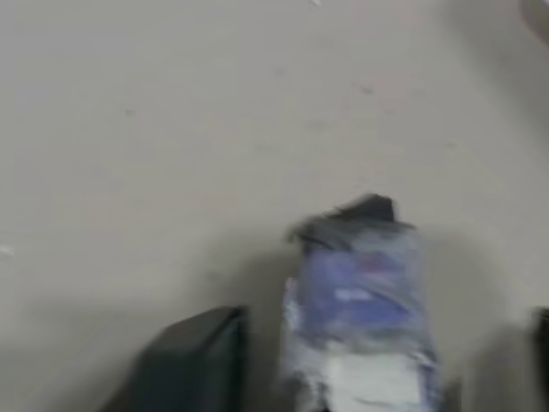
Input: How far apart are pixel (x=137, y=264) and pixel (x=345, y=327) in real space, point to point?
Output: 4.3 cm.
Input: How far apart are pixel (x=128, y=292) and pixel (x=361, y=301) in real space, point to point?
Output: 4.1 cm.
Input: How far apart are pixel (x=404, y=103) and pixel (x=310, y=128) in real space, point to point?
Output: 2.0 cm.
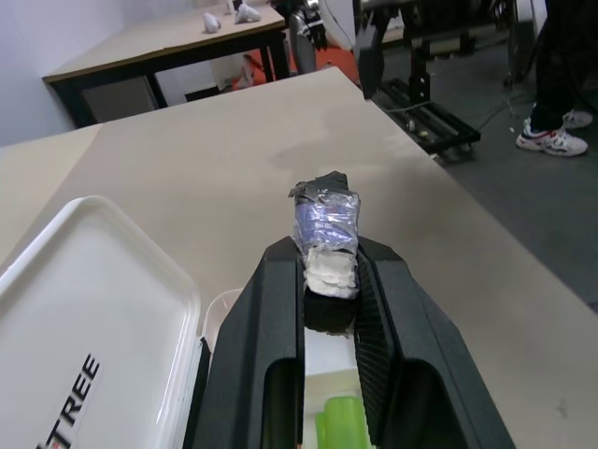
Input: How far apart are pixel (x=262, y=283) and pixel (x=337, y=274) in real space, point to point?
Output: 1.9 cm.
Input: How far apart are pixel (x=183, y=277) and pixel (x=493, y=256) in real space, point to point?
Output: 18.6 cm.
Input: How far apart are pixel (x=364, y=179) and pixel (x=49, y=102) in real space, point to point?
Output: 96.7 cm.
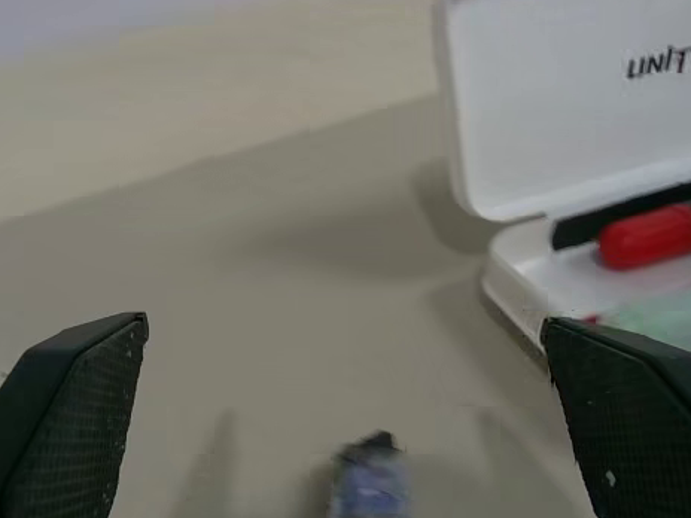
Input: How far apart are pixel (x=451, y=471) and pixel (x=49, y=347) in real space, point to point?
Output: 10.2 cm.
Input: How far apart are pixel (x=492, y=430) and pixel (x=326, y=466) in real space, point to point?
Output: 4.4 cm.
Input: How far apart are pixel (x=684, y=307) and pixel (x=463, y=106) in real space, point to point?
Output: 9.4 cm.
